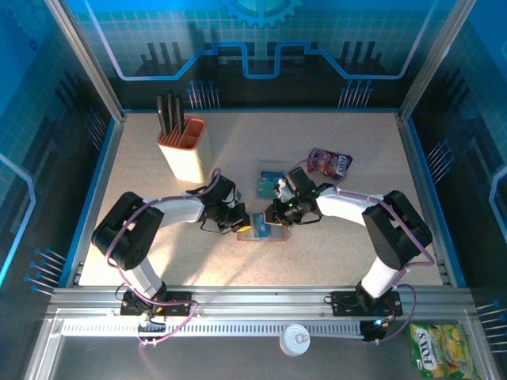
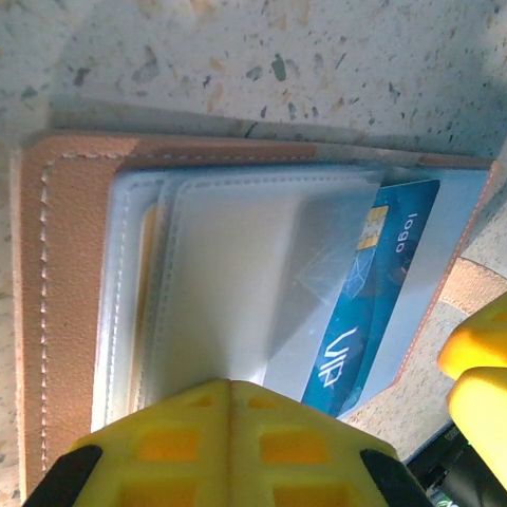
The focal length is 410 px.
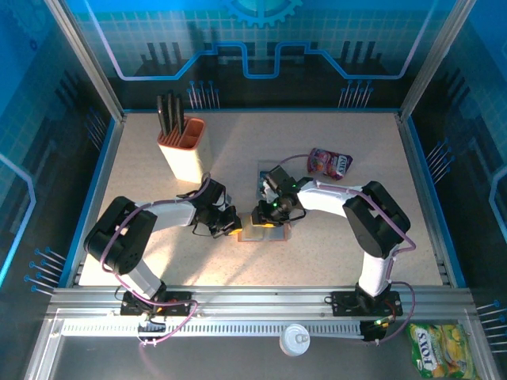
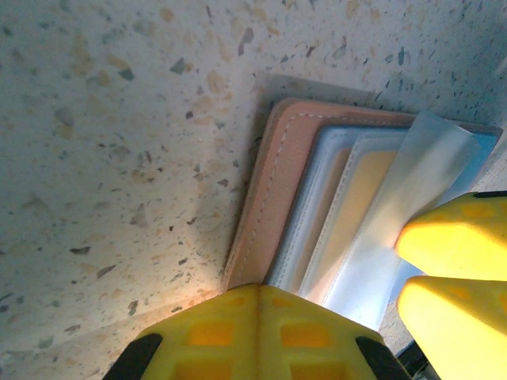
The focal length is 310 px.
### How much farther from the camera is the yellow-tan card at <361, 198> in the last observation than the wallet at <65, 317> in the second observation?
0.029 metres.

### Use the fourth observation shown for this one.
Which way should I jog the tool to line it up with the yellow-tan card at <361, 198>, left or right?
Right.

